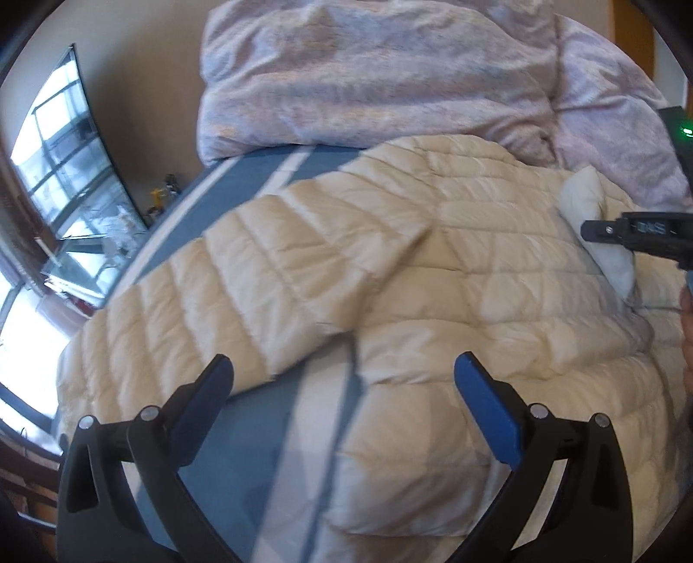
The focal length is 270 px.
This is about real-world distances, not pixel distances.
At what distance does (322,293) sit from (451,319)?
0.276 ft

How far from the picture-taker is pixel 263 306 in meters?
0.172

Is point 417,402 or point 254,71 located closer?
point 417,402

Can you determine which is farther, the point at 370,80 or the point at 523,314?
the point at 370,80

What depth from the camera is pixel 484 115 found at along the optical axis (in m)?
0.291

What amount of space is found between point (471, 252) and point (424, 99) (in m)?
0.272

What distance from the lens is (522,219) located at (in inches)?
8.42

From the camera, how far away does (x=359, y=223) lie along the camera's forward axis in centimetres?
20.8

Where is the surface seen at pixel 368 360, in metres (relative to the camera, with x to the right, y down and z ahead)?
(0.014, 0.046, 0.151)

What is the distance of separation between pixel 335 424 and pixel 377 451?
2.09 inches

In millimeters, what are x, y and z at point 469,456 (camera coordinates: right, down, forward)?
(59, 83, 97)

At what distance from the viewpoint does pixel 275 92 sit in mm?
325

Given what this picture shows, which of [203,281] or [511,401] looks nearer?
[511,401]

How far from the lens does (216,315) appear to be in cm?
18.3

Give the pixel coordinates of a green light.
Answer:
(684, 130)

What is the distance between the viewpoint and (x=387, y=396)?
126 mm

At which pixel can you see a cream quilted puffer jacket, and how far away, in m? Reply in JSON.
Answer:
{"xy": [477, 269], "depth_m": 0.188}

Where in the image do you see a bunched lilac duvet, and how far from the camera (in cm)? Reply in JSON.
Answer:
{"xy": [368, 78], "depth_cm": 30.1}

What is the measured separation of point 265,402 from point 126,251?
799 mm

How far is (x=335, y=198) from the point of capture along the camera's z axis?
24.2cm
